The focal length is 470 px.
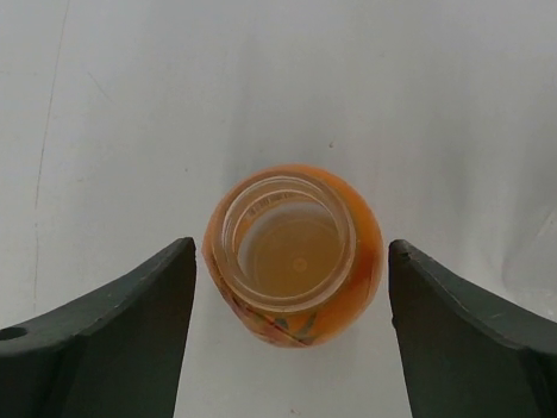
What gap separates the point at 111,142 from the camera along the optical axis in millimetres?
253

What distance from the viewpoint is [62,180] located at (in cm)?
25.1

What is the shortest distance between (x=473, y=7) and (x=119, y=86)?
20.1 cm

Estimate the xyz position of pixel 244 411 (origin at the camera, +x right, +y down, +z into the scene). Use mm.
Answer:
(-16, 95, 222)

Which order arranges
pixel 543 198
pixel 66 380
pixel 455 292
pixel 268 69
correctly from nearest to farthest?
pixel 66 380 → pixel 455 292 → pixel 543 198 → pixel 268 69

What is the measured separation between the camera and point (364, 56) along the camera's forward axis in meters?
0.251

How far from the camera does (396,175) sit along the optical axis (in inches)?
9.34

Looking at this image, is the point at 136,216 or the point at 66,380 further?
the point at 136,216

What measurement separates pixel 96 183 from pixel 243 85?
0.094 m

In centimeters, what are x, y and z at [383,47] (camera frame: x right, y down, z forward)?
(5.8, -8.9, 25.1)

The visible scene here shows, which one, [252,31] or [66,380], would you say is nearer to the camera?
[66,380]

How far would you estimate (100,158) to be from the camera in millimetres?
252

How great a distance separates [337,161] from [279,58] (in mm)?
67

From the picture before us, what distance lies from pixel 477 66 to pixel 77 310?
9.18 inches

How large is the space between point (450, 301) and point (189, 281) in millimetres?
79

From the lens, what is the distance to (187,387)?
0.226 meters

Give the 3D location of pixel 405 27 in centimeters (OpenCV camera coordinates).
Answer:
(7.0, -10.0, 25.2)

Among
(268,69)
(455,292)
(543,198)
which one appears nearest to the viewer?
(455,292)

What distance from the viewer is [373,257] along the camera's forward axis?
0.141 m

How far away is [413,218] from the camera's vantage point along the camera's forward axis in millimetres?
232

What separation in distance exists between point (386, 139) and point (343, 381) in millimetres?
122

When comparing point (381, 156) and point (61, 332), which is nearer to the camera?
point (61, 332)

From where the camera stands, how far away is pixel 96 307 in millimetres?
92
